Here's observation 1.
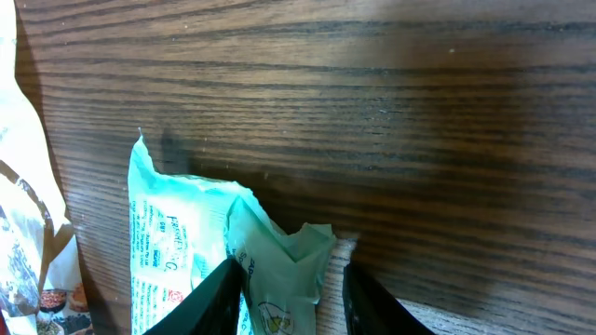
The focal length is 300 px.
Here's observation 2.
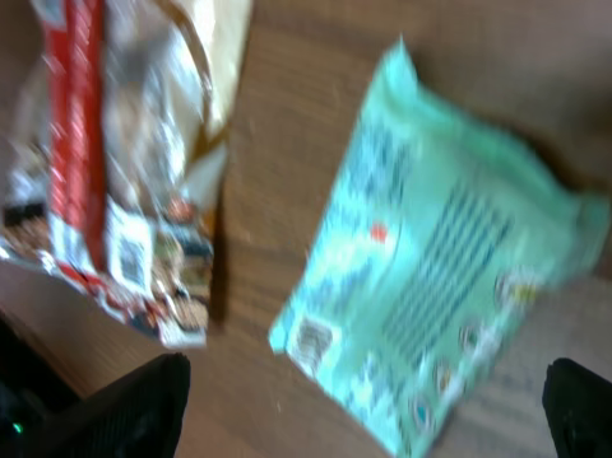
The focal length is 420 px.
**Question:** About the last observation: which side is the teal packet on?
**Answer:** right

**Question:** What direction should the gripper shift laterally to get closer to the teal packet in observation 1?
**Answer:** left

